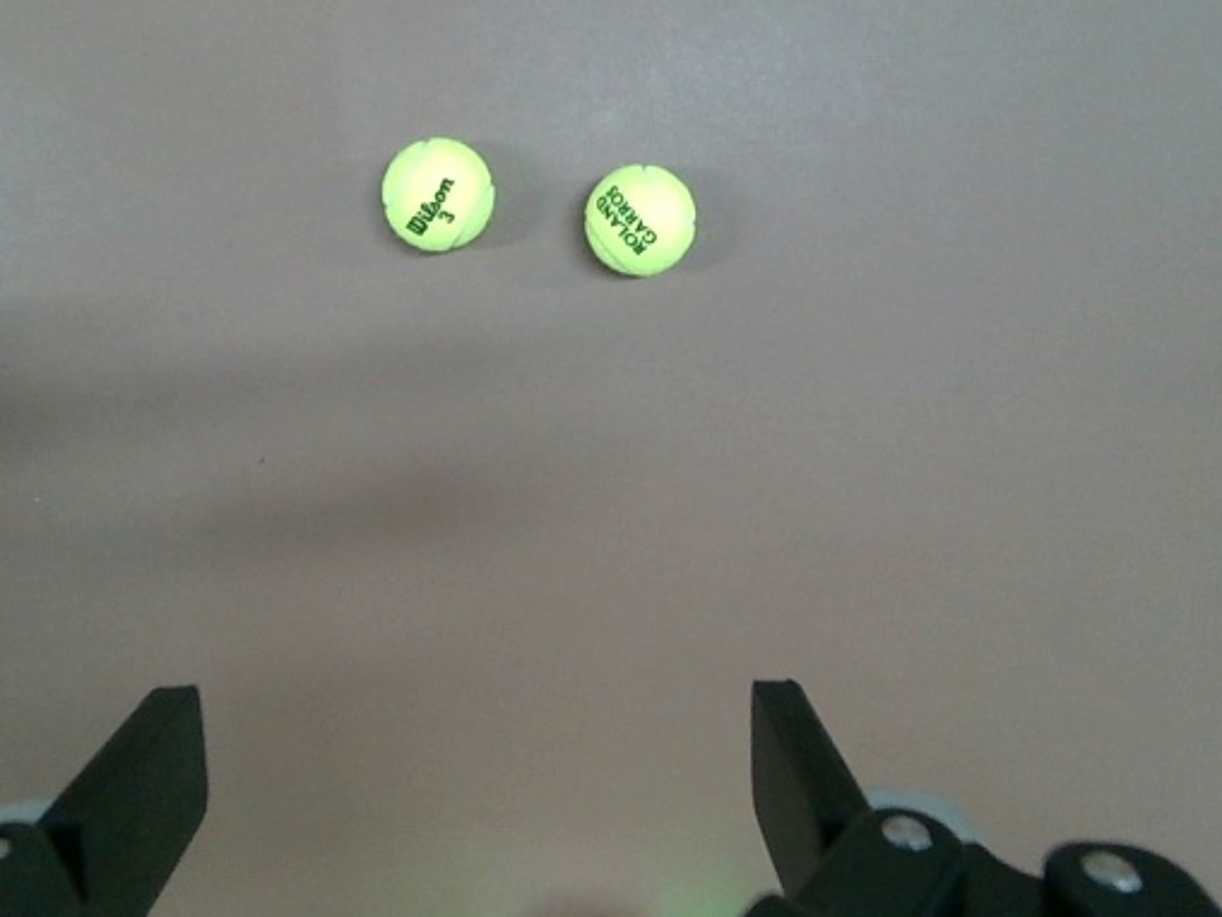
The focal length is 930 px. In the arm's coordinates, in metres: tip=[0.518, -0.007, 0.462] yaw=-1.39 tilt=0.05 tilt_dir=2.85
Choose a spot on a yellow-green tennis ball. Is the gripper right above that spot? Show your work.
Yellow-green tennis ball: at (441, 193)
Spot straight below the gripper: (531, 338)
Error right in the image ≈ -0.051 m
Error up in the image ≈ 0.095 m
Image right, in the arm's axes = (cos(yaw), sin(yaw)) = (cos(-1.39), sin(-1.39)) = (0.180, -0.984)
Image up, in the arm's axes = (-sin(yaw), cos(yaw)) = (0.984, 0.180)
Move = error right × image right + error up × image up = -0.051 × (0.180, -0.984) + 0.095 × (0.984, 0.180) = (0.084, 0.067) m
Target = tip + move = (0.518, -0.007) + (0.084, 0.067) = (0.602, 0.060) m
Length of the move = √(0.084² + 0.067²) = 0.107 m
Lined up (within 0.02 m)? 0.107 ≥ 0.02, so no
